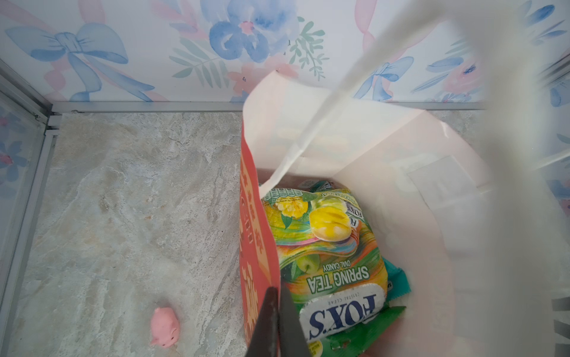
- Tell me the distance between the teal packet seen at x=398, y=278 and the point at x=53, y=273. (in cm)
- Around 45.3 cm.
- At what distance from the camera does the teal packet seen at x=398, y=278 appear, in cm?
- 20.8 cm from the camera.
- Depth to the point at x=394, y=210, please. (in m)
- Looks like 0.216 m.
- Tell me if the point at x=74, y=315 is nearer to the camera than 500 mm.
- Yes
